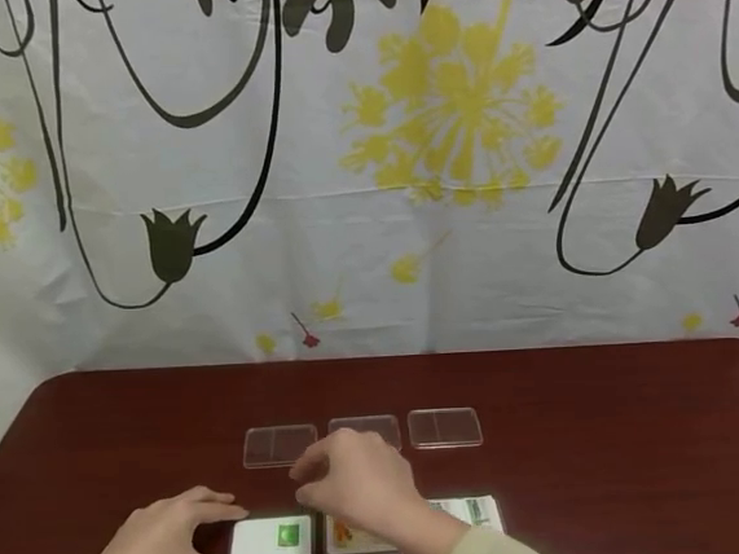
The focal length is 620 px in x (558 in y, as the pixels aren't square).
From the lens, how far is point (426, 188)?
0.716 m

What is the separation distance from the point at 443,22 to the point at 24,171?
48.0 centimetres

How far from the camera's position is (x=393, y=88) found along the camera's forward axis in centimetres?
64.4

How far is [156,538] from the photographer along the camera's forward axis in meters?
0.522

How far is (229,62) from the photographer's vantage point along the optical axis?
23.53 inches

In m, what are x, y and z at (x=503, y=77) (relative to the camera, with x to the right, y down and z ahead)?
(0.139, -0.229, 0.630)

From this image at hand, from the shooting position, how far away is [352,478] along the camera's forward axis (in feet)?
1.661

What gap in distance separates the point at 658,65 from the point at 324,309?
494 millimetres

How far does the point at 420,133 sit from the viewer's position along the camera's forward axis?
674 millimetres

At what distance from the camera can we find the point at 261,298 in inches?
31.07

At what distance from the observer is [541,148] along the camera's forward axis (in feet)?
2.232

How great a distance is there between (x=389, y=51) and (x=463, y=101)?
94 millimetres

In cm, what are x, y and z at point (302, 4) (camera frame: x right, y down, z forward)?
(-6.4, -29.0, 58.3)

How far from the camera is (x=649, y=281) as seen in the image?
815 mm

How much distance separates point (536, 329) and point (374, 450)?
1.317ft

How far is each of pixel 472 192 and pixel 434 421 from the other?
0.306 m

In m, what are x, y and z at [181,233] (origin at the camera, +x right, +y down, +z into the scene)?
(-0.212, -0.056, 0.700)
